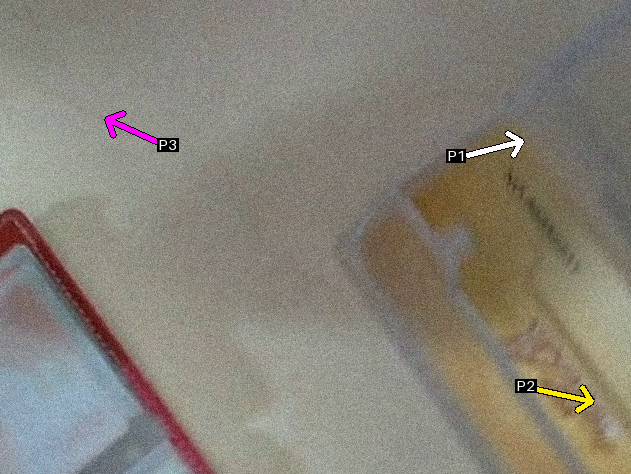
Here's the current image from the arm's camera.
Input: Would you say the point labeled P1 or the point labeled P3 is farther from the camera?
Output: point labeled P3
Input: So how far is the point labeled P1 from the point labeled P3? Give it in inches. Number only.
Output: 4.7
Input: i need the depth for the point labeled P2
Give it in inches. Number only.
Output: 6.9
